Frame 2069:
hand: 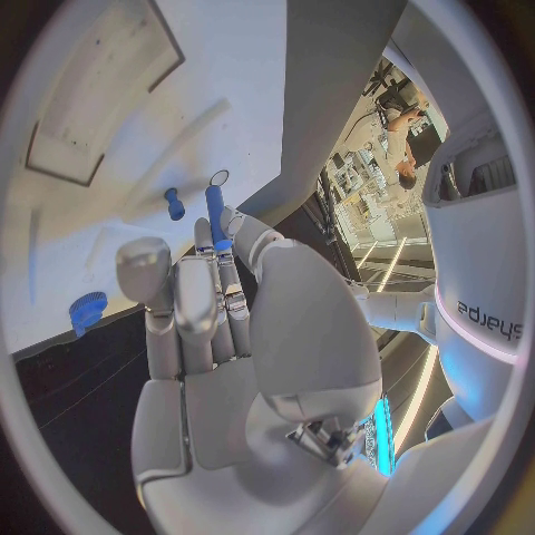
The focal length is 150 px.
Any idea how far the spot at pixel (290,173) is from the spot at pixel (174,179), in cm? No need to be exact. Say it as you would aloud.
twenty-two centimetres
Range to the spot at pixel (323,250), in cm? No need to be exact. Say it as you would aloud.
sixty-six centimetres
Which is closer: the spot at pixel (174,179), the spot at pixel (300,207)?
the spot at pixel (174,179)
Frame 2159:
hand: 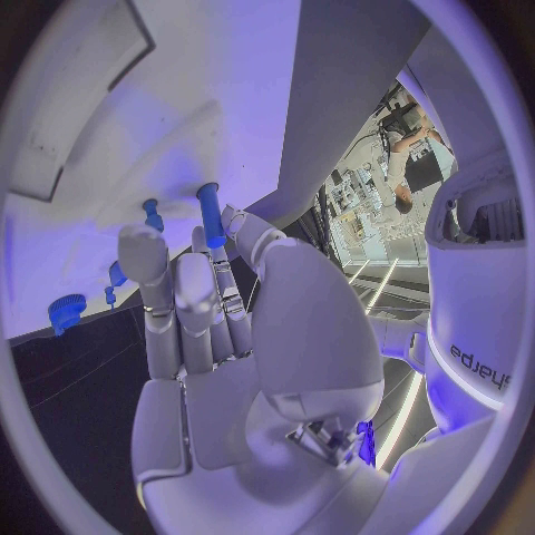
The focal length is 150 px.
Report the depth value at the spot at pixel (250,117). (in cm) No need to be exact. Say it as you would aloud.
eight centimetres
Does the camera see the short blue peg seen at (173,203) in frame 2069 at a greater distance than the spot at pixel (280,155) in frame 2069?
no
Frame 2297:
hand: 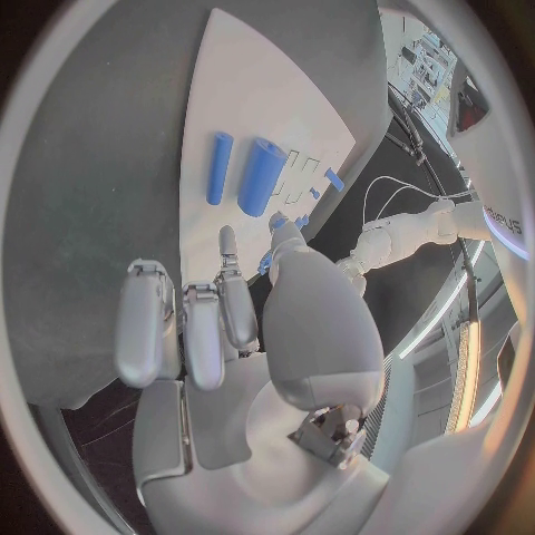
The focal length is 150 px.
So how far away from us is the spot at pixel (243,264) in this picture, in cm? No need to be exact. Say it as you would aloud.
thirty-three centimetres
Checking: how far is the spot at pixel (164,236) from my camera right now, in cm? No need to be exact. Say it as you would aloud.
thirteen centimetres
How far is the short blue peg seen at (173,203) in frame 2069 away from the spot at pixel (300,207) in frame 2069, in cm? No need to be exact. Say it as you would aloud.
sixty-five centimetres
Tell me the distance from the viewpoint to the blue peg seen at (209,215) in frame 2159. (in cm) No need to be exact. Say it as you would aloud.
eleven centimetres
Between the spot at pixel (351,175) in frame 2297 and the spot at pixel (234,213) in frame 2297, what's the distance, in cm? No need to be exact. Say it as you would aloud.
fifty-four centimetres
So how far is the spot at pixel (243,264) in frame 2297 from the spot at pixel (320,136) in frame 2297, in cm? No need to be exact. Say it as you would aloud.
twenty-five centimetres
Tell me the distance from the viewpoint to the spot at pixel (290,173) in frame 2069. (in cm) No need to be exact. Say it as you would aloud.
twenty-six centimetres
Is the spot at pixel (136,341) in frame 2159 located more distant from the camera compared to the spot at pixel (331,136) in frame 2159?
yes
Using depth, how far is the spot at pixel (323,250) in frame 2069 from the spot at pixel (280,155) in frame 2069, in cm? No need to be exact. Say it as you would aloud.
fifty-five centimetres
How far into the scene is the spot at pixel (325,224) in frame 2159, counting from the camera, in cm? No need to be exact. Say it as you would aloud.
sixty-four centimetres
